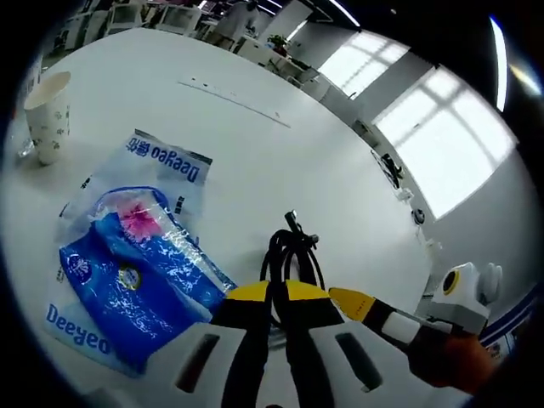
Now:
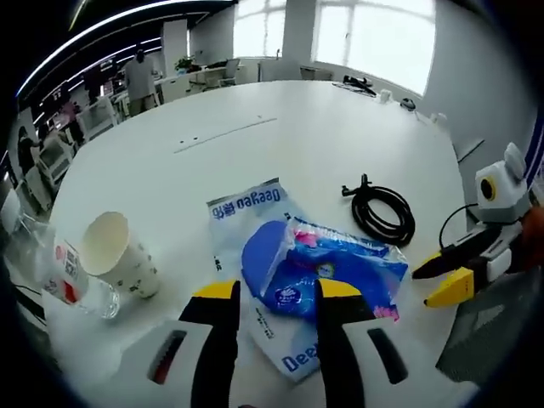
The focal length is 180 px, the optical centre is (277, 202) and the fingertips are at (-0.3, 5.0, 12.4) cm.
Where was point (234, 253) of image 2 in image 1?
[103, 187]
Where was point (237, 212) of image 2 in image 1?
[146, 157]
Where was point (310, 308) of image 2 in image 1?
[87, 299]
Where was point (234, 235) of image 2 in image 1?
[122, 173]
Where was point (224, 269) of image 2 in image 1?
[85, 191]
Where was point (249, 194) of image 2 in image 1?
[169, 150]
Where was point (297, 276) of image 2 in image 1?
[102, 257]
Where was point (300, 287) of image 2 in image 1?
[95, 271]
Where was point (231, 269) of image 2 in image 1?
[88, 197]
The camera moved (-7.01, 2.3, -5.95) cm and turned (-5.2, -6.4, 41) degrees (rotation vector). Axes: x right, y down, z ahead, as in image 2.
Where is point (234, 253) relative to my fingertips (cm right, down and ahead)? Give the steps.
In image 1: (103, 187)
Lens distortion: too large to triangulate
Depth by eye ≈ 18.0 cm
Right of the camera ≈ -4.6 cm
Down from the camera ≈ 5.4 cm
From the fingertips = (right, down, depth) − fingertips = (-4.6, 5.4, 18.0) − (-0.3, 5.0, 12.4) = (-4.3, 0.4, 5.6) cm
If I closed now, would that point be between the fingertips? no
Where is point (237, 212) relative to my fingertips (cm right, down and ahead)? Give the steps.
In image 1: (146, 157)
Lens distortion: too large to triangulate
Depth by eye ≈ 21.5 cm
Right of the camera ≈ -4.9 cm
Down from the camera ≈ 1.1 cm
From the fingertips = (right, down, depth) − fingertips = (-4.9, 1.1, 21.5) − (-0.3, 5.0, 12.4) = (-4.6, -3.9, 9.1) cm
If I closed now, would that point be between the fingertips? no
